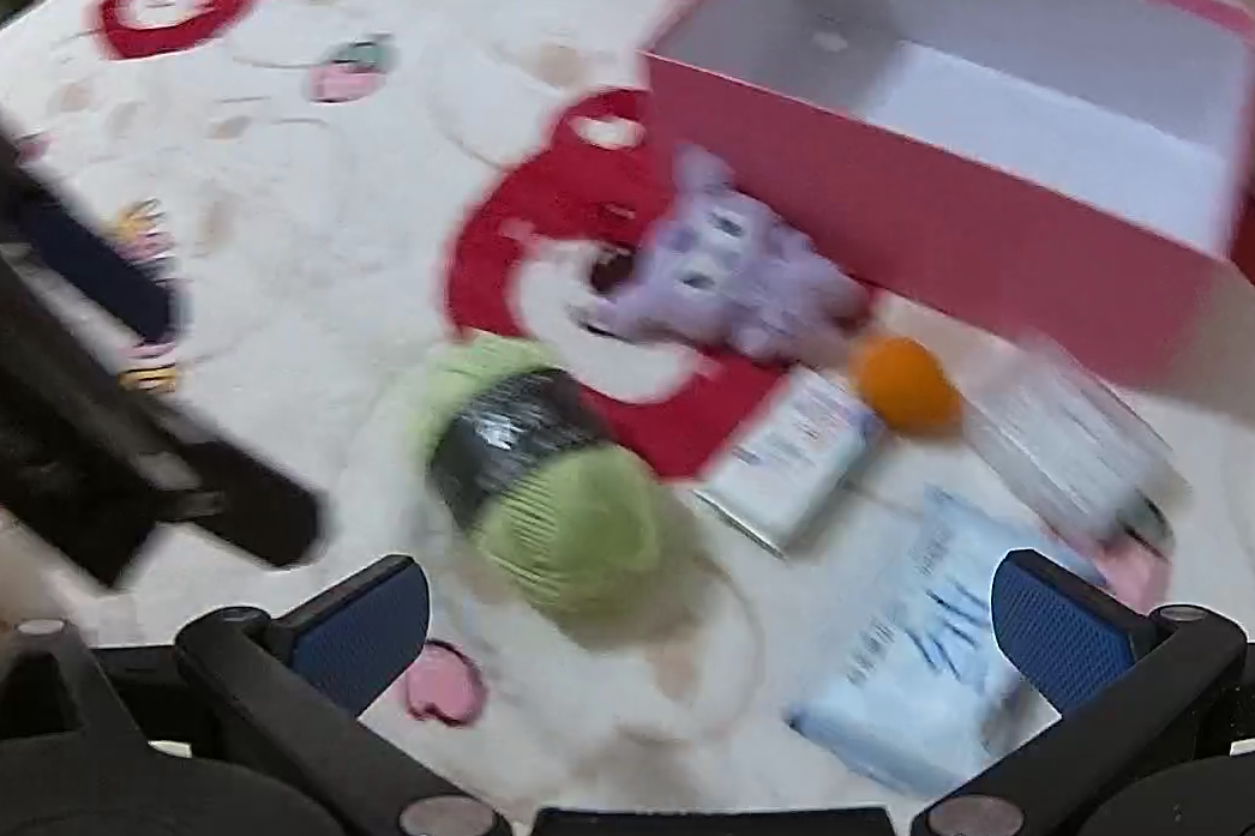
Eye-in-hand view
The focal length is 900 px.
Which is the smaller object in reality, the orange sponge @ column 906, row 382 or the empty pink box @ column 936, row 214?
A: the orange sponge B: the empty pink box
A
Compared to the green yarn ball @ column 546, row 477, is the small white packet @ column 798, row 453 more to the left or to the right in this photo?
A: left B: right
B
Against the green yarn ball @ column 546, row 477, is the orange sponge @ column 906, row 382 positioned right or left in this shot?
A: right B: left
A
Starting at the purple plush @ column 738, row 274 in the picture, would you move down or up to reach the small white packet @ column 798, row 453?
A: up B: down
B
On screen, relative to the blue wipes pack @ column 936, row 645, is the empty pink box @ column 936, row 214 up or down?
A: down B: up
B
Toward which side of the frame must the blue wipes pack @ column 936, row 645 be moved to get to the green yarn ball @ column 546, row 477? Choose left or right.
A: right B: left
B
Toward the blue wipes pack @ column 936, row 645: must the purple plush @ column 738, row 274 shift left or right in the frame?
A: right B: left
A
